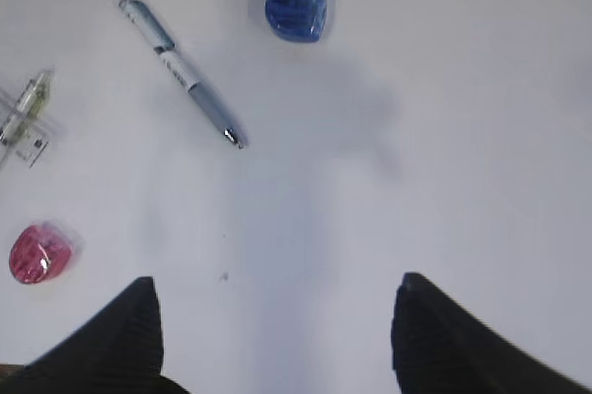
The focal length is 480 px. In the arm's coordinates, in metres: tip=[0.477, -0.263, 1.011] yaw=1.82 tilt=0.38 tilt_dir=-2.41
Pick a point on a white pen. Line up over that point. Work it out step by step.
White pen: pixel (132, 8)
Spot straight below the gripper: (325, 194)
Gap right in the picture ≈ -0.139 m
Gap up in the picture ≈ 0.133 m
Picture right, in the arm's axes = (cos(yaw), sin(yaw)) = (cos(1.82), sin(1.82)) = (-0.247, 0.969)
Picture up, in the arm's axes = (-sin(yaw), cos(yaw)) = (-0.969, -0.247)
Move = gap right × picture right + gap up × picture up = -0.139 × (-0.247, 0.969) + 0.133 × (-0.969, -0.247) = (-0.095, -0.168) m
New position = tip + move = (0.477, -0.263) + (-0.095, -0.168) = (0.382, -0.431) m
Length of the move = √((-0.095)² + (-0.168)²) = 0.193 m
Lined up to begin with (within 0.02 m)? 0.193 ≥ 0.02, so no
